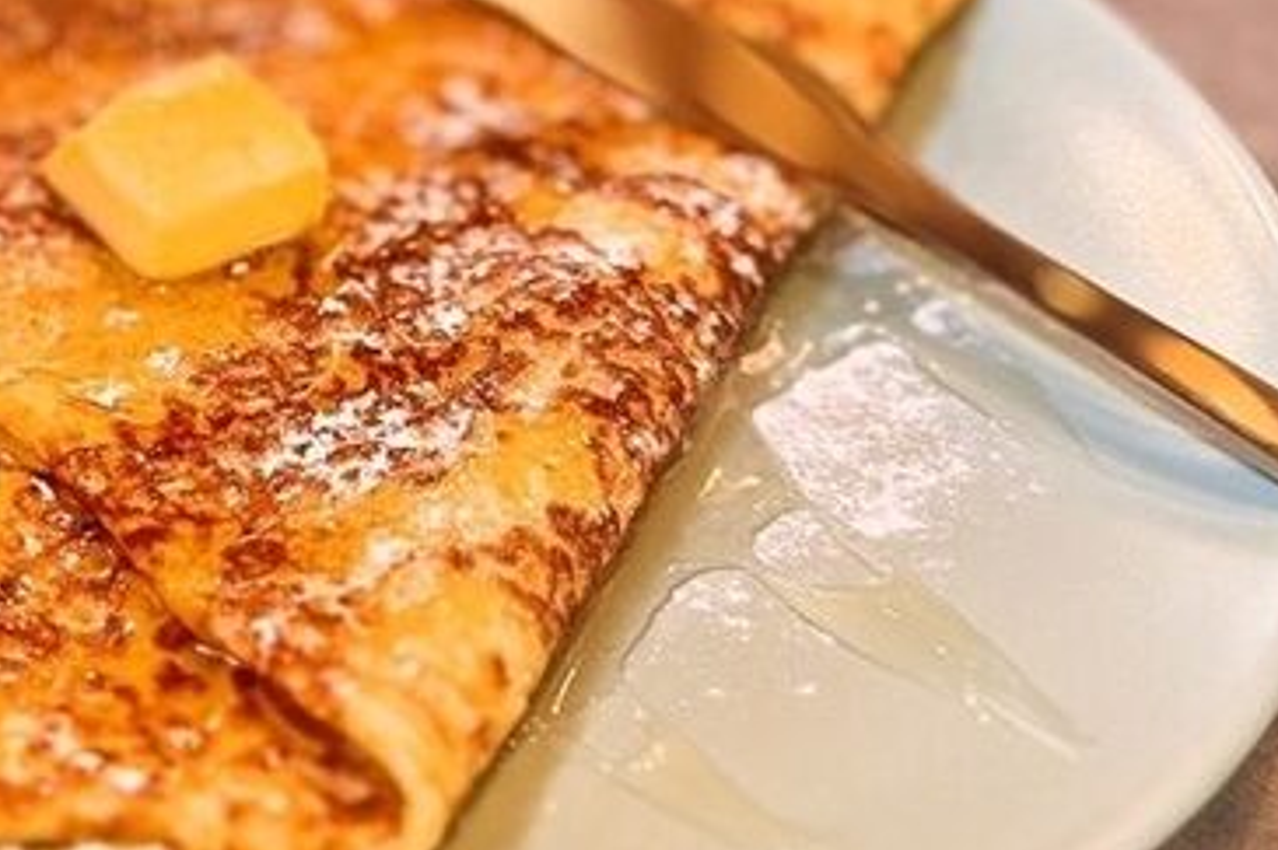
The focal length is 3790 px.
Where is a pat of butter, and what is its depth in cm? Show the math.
Pixel: (194, 169)
Opposite edges: (50, 183), (323, 159)
Apparent size = √((323 − 50)² + (183 − 159)²) = 274 px
True size ≈ 3.4 cm
Distance = focal length × true size / apparent size = 3790 × 3.4 / 274 = 47.0 cm
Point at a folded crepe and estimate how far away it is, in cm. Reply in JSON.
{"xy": [110, 418], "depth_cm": 43.9}
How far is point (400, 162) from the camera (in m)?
0.493
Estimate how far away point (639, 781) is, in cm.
39.8
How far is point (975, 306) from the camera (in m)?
0.466
